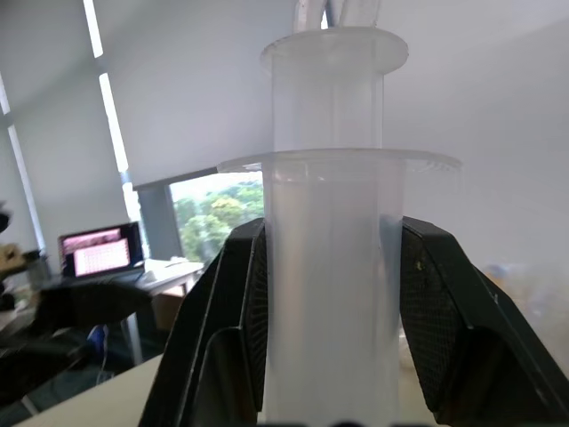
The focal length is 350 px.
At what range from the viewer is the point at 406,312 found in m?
0.084

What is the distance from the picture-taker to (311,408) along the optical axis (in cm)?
9.1

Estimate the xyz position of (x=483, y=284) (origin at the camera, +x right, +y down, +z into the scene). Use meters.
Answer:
(0.037, 0.013, 0.064)

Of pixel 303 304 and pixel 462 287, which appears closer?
pixel 462 287

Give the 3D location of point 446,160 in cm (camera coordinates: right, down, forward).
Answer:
(3.7, -1.2, 7.8)

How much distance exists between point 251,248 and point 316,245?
1.6 cm

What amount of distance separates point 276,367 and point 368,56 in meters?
0.083

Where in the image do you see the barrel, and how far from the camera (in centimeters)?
(331, 338), 8.7 centimeters

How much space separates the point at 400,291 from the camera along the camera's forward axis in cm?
8.8

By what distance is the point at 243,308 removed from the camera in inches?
2.46

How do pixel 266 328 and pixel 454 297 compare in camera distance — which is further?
pixel 266 328

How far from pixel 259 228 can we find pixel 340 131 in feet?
0.103

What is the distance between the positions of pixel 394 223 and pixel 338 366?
0.038 meters

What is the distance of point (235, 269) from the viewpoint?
0.239 ft

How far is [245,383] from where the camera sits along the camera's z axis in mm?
64

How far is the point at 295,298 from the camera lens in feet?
0.287

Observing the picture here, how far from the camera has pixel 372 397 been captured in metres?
0.089
